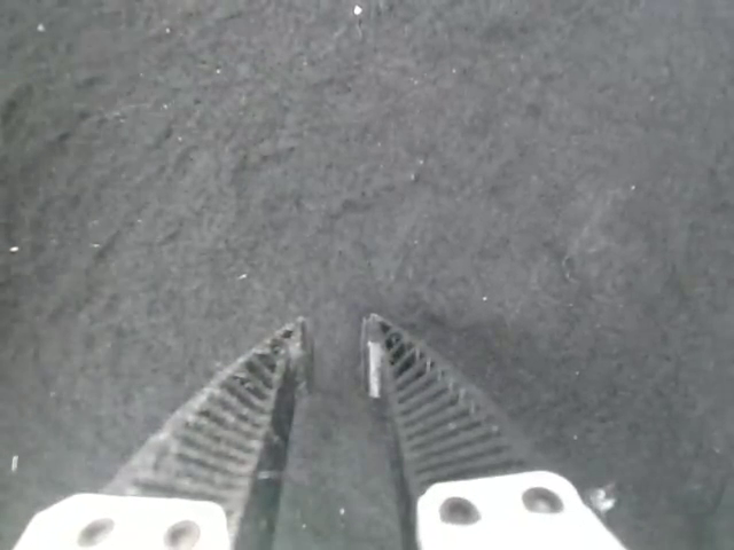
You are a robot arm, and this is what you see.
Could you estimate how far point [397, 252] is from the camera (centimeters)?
Roughly 13.6 centimeters.
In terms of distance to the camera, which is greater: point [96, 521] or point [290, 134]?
Point [290, 134].
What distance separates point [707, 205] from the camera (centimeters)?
Roughly 13.6 centimeters.
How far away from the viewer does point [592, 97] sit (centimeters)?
Roughly 13.5 centimeters.
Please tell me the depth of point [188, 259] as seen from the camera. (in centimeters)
Roughly 13.6 centimeters.
